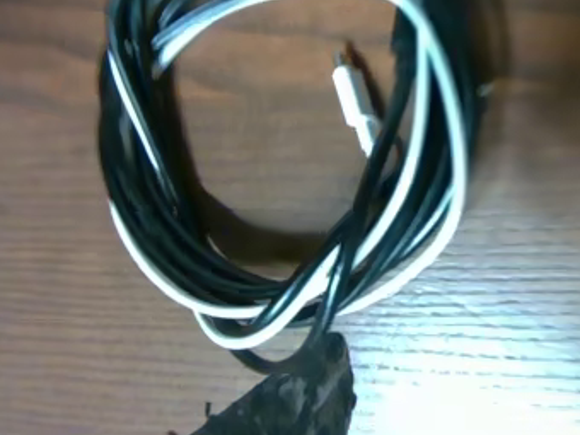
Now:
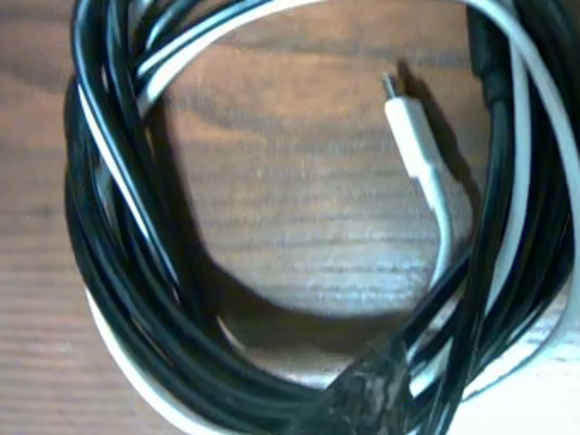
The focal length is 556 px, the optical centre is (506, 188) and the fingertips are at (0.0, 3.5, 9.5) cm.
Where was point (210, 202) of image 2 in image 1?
[204, 146]
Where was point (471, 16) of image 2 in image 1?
[393, 8]
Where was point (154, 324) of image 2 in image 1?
[162, 234]
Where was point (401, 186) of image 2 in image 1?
[346, 135]
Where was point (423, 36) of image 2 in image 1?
[364, 23]
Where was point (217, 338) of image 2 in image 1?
[206, 247]
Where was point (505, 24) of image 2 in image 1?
[415, 18]
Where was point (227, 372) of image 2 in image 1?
[212, 267]
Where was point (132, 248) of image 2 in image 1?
[146, 178]
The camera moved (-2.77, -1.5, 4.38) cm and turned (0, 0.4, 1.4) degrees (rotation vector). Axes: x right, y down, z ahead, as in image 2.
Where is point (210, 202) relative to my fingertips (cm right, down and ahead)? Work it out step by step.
In image 1: (204, 146)
Lens distortion: small
Corrected for the turn = (204, 146) rotated by (0, -0.4, -1.4) degrees = (198, 153)
Disparity in y = 153 - 202 = -49 px
Pixels from centre = 153 - 188 = -35 px
Depth = (focal length * move down - pixels from centre * move ahead) / disparity = (556 * (-1.5) - (-35) * 4.38) / (-49) = (-834 - (-153.3)) / (-49) = -680.7 / (-49) = 13.9 cm
Right of the camera = (x - centre x) * depth / focal length = (210 - 506) * 13.9 / 556 = -7.4 cm
Down from the camera = (y - centre y) * depth / focal length = (202 - 188) * 13.9 / 556 = 0.3 cm
Offset = (right, down, depth) - fingertips = (-7.4, 0.3, 13.9) - (0.0, 3.5, 9.5) = (-7.4, -3.2, 4.4) cm
Between the fingers? no
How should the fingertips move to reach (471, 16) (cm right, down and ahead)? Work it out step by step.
In image 1: (393, 8)
Lens distortion: small
Corrected for the turn = (393, 8) rotated by (0, -0.4, -1.4) degrees = (385, 11)
Disparity in x = 385 - 471 = -86 px
Pixels from centre = 385 - 506 = -121 px
Depth = (focal length * move right - pixels from centre * move ahead) / disparity = (556 * (-2.77) - (-121) * 4.38) / (-86) = (-1540.12 - (-529.98)) / (-86) = -1010.14 / (-86) = 11.7 cm
Right of the camera = (x - centre x) * depth / focal length = (471 - 506) * 11.7 / 556 = -0.7 cm
Down from the camera = (y - centre y) * depth / focal length = (16 - 188) * 11.7 / 556 = -3.6 cm
Offset = (right, down, depth) - fingertips = (-0.7, -3.6, 11.7) - (0.0, 3.5, 9.5) = (-0.7, -7.1, 2.2) cm
Between the fingers? no
